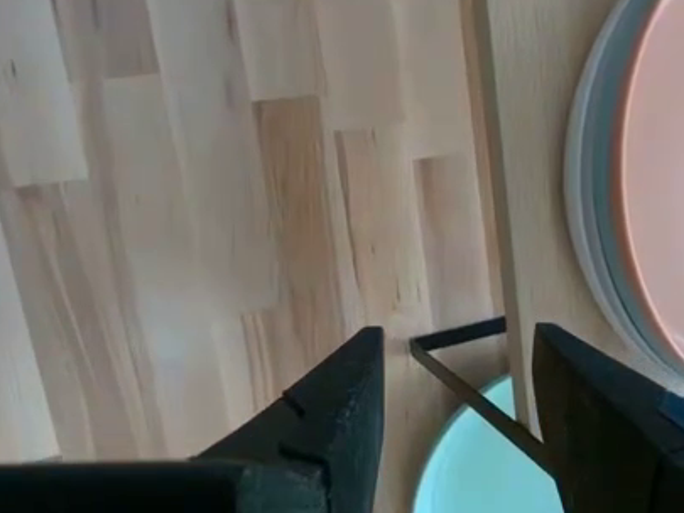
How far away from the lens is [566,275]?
0.204m

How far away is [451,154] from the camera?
34.4 centimetres

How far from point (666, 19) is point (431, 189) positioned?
18.0 cm

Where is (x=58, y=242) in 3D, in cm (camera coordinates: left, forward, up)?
(14.6, 30.4, 0.7)

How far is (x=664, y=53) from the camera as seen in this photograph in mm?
181

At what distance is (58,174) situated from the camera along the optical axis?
300mm

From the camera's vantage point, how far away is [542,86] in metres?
0.193

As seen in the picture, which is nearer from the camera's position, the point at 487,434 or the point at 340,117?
the point at 340,117

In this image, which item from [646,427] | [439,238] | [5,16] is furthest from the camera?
[439,238]

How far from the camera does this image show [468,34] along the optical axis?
337mm

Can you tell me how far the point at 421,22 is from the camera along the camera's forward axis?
33.0 centimetres

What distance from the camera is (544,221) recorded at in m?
0.200

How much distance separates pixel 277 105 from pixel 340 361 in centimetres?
25.6

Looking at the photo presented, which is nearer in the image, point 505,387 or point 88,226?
point 88,226

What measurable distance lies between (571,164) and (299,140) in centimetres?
17.8

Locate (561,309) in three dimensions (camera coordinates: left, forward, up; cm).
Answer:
(-8.6, 20.6, -2.1)

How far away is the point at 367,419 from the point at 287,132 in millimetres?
263

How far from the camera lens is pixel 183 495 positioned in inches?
1.44

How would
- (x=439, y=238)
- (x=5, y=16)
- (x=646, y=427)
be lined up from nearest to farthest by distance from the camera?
(x=646, y=427), (x=5, y=16), (x=439, y=238)

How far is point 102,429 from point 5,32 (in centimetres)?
21.0

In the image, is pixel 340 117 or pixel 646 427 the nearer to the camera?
pixel 646 427

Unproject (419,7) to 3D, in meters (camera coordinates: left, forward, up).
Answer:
(-0.048, 0.329, 0.151)

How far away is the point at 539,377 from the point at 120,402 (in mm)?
281
